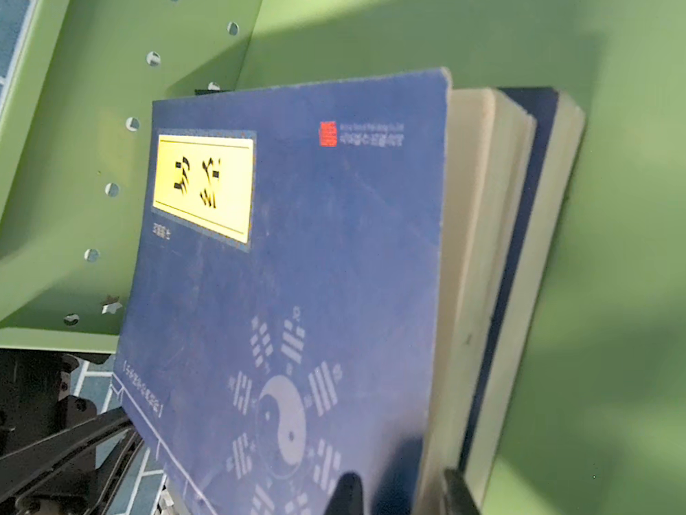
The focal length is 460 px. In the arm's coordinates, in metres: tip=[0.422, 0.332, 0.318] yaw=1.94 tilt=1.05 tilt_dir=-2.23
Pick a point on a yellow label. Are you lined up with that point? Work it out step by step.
Yellow label: pixel (204, 166)
Spot straight below the gripper: (386, 496)
Gap right in the picture: about -0.082 m
Gap up in the picture: about 0.096 m
Picture right, in the arm's axes = (cos(yaw), sin(yaw)) = (cos(1.94), sin(1.94)) = (-0.361, 0.933)
Picture up, in the arm's axes = (-sin(yaw), cos(yaw)) = (-0.933, -0.361)
Move = gap right * picture right + gap up * picture up = -0.082 * (-0.361, 0.933) + 0.096 * (-0.933, -0.361) = (-0.060, -0.111) m
New position = tip + move = (0.422, 0.332) + (-0.060, -0.111) = (0.362, 0.221) m
Length of the move = sqrt((-0.060)^2 + (-0.111)^2) = 0.126 m
Lined up (within 0.02 m)? 0.126 >= 0.02, so no
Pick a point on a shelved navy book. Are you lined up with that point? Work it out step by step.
Shelved navy book: pixel (278, 335)
Spot straight below the gripper: (386, 496)
Gap right in the picture: about -0.039 m
Gap up in the picture: about 0.034 m
Picture right, in the arm's axes = (cos(yaw), sin(yaw)) = (cos(1.94), sin(1.94)) = (-0.361, 0.933)
Picture up, in the arm's axes = (-sin(yaw), cos(yaw)) = (-0.933, -0.361)
Move = gap right * picture right + gap up * picture up = -0.039 * (-0.361, 0.933) + 0.034 * (-0.933, -0.361) = (-0.018, -0.049) m
New position = tip + move = (0.422, 0.332) + (-0.018, -0.049) = (0.404, 0.283) m
Length of the move = sqrt((-0.018)^2 + (-0.049)^2) = 0.052 m
Lined up (within 0.02 m)? 0.052 >= 0.02, so no
